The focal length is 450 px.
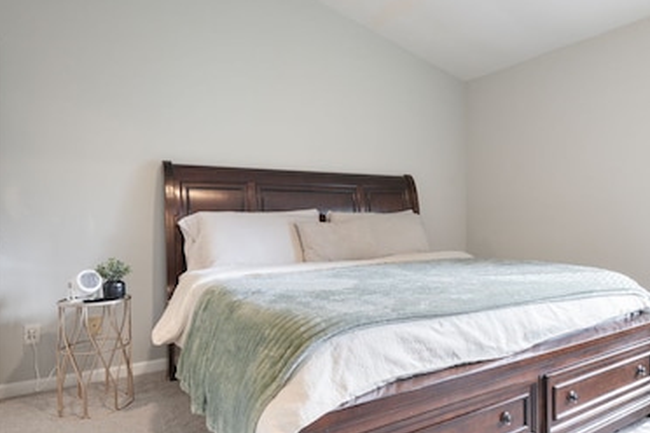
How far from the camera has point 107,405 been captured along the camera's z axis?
9.41 feet

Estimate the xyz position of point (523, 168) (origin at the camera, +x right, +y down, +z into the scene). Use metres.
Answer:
(1.84, -0.44, 3.89)

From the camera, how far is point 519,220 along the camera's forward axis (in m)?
3.93

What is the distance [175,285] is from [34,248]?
2.69 feet

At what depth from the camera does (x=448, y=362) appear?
4.91 ft

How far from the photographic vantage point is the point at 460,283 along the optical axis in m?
2.05

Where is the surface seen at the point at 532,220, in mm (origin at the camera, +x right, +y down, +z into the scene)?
(1880, 39, 3799)

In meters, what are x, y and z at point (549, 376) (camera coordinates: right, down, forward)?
(0.93, 0.66, 1.71)

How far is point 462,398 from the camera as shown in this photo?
4.99ft

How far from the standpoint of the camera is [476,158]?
4488 mm

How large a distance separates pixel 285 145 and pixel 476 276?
83.0 inches

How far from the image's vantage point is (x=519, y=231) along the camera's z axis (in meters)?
3.94

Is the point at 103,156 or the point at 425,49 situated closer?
the point at 103,156

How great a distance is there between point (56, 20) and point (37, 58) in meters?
0.28

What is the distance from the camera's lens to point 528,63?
382 cm

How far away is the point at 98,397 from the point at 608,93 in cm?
402

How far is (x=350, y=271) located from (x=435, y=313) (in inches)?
45.5

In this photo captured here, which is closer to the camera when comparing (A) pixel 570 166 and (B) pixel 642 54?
(B) pixel 642 54

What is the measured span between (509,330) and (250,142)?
265cm

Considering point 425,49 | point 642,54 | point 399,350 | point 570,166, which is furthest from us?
point 425,49

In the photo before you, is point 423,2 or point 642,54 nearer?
point 642,54

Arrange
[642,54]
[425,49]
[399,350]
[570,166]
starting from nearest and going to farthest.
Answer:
1. [399,350]
2. [642,54]
3. [570,166]
4. [425,49]

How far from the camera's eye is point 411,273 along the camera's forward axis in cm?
250
